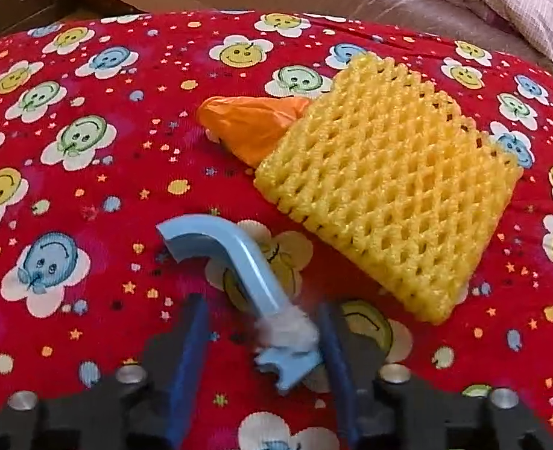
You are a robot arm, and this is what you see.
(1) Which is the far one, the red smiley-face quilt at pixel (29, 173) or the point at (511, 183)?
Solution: the red smiley-face quilt at pixel (29, 173)
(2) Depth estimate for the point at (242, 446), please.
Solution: 0.100 m
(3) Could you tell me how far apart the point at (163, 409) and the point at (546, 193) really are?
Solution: 0.214 m
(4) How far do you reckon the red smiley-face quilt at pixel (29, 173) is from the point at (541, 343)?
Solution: 0.248 m
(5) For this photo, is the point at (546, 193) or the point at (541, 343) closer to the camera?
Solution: the point at (541, 343)
